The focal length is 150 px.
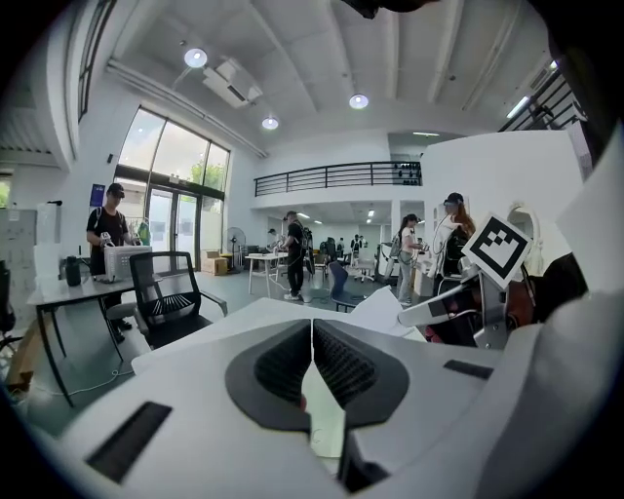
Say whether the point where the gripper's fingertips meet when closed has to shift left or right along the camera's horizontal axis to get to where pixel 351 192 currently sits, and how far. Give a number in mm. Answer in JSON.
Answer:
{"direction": "right", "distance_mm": 1351}

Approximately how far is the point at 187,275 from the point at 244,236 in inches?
166.03

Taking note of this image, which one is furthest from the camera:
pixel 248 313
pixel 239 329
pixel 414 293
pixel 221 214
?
pixel 221 214

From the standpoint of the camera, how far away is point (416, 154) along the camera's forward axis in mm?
4913

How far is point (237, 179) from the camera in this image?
5.335 meters

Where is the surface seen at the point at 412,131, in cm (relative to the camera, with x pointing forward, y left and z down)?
(389.6, -363.9, -417.4)

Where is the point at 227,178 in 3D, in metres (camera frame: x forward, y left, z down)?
(5.103, 3.315, -2.690)

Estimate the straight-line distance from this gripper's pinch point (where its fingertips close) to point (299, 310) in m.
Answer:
0.717

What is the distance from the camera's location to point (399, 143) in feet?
15.985

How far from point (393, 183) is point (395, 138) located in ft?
7.159

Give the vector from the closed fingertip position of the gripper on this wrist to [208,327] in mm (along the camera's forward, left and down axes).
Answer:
(391, 441, 287)

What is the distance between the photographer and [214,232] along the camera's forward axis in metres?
4.964

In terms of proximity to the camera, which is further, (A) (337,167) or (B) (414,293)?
(A) (337,167)

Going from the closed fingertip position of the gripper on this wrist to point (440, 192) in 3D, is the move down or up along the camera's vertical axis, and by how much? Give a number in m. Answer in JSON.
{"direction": "up", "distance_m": 1.388}

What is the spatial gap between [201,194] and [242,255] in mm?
2626

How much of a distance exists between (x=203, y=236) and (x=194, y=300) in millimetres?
4576

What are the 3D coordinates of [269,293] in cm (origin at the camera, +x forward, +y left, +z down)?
(285.3, 84.9, 95.2)

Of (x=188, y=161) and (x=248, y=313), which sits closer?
(x=248, y=313)

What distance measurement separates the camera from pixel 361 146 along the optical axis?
4.668m

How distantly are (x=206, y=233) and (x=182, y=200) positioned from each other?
1.395m

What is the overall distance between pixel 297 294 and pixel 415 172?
5.583 meters

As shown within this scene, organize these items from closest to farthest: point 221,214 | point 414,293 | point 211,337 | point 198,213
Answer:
point 211,337
point 414,293
point 198,213
point 221,214

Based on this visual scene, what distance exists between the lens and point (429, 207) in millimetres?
3466

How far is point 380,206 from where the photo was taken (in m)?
5.100

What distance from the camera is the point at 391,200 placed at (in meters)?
4.337

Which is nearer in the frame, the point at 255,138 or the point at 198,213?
the point at 198,213

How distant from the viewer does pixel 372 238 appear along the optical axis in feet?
22.278
